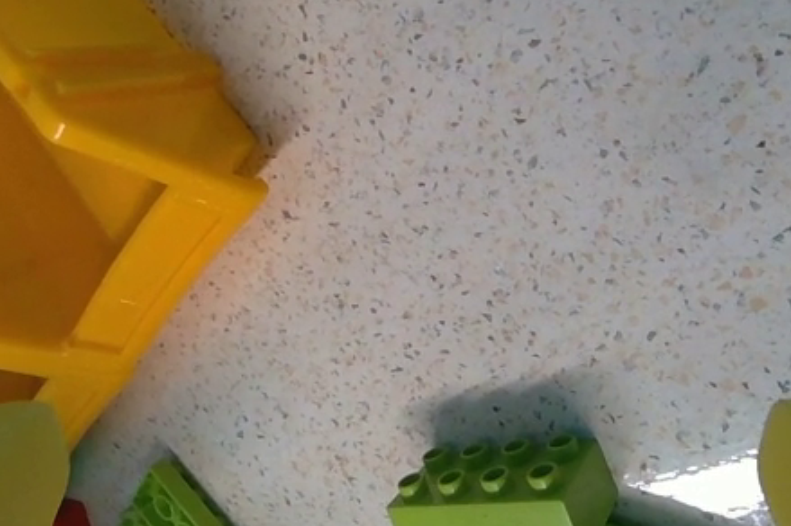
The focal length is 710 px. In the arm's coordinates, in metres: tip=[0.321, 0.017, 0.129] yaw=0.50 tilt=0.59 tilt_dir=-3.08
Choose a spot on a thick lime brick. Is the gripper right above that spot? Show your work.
Thick lime brick: pixel (505, 499)
Where the gripper would land: (636, 213)
Gap right in the picture ≈ -0.025 m
Gap up in the picture ≈ -0.082 m
Picture right, in the arm's axes = (cos(yaw), sin(yaw)) = (cos(0.50), sin(0.50)) = (0.878, 0.479)
Picture up, in the arm's axes = (-sin(yaw), cos(yaw)) = (-0.479, 0.878)
Move = gap right · picture right + gap up · picture up = -0.025 · (0.878, 0.479) + (-0.082) · (-0.479, 0.878) = (0.017, -0.084) m
New position = tip + move = (0.321, 0.017) + (0.017, -0.084) = (0.338, -0.067) m
Length of the move = √(0.017² + (-0.084)²) = 0.086 m
Lined up (within 0.02 m)? 0.086 ≥ 0.02, so no
